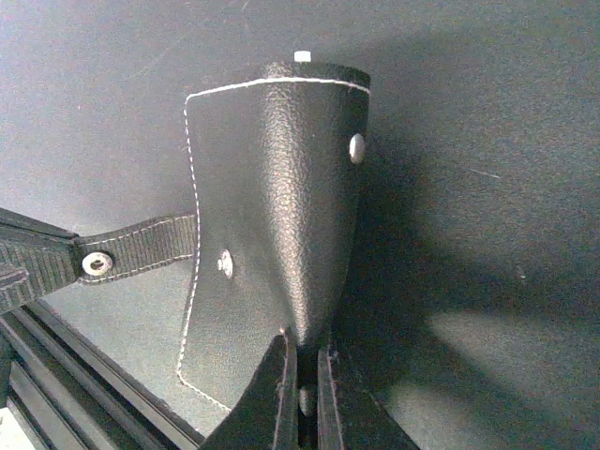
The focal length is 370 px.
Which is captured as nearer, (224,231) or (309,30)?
(224,231)

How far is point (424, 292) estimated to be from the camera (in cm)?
10.5

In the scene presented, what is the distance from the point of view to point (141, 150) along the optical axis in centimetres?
19.2

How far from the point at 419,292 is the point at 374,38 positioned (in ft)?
0.263

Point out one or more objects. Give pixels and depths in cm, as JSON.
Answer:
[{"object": "snap strap", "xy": [141, 246], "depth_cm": 13.9}]

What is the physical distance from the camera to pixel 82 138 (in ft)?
0.764

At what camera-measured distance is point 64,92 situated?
0.251 meters

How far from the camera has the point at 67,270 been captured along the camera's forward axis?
4.97 inches

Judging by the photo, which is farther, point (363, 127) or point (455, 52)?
point (455, 52)

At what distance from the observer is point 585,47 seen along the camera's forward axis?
0.085m

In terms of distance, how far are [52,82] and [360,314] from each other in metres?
0.280

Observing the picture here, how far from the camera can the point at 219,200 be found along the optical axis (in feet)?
0.355

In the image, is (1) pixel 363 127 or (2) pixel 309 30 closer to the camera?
(1) pixel 363 127

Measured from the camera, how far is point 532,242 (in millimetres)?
90

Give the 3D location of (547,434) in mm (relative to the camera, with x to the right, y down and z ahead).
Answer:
(60, 50, 87)

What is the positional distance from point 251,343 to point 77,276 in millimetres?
71

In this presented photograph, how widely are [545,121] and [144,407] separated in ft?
0.687

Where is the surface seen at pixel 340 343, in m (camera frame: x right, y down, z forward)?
(0.010, 0.027, 0.083)
